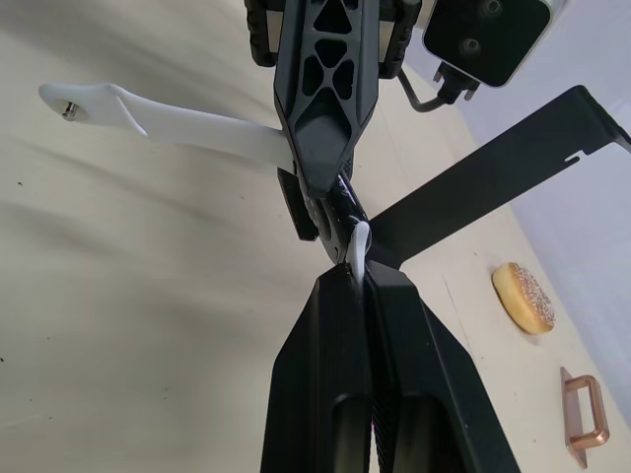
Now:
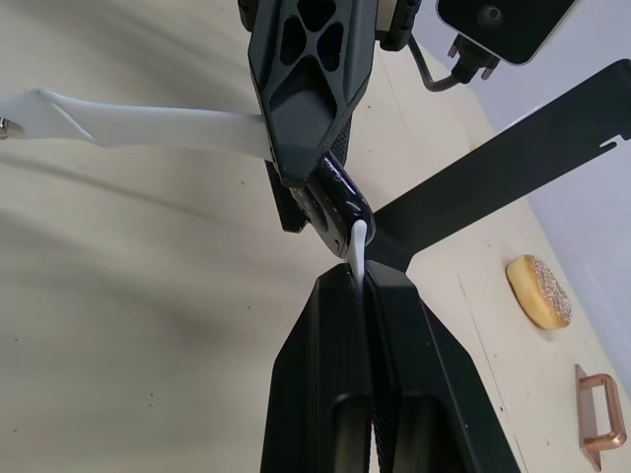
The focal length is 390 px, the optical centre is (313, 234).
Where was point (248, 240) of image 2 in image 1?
[250, 251]
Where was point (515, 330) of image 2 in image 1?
[501, 334]
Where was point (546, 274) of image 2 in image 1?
[530, 280]
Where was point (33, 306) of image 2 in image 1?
[61, 310]
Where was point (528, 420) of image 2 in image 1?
[516, 419]
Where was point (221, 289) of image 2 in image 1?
[226, 295]
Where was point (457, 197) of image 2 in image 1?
[441, 208]
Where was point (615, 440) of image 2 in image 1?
[599, 438]
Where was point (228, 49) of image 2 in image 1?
[226, 74]
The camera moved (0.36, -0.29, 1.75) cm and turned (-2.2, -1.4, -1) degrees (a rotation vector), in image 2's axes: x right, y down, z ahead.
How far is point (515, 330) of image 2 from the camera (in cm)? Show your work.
In image 1: (501, 334)
Lens distortion: small
Without the rotation = (501, 334) rotated by (2.2, 1.4, 1) degrees = (509, 323)
Disparity in y = 323 - 330 = -7 px, too small to triangulate
Estimated depth ~ 38.9 cm
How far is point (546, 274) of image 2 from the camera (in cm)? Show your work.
In image 1: (530, 280)
Lens distortion: small
Without the rotation = (530, 280) rotated by (2.2, 1.4, 1) degrees = (541, 269)
Disparity in x = 541 - 546 = -5 px, too small to triangulate
Estimated depth ~ 43.0 cm
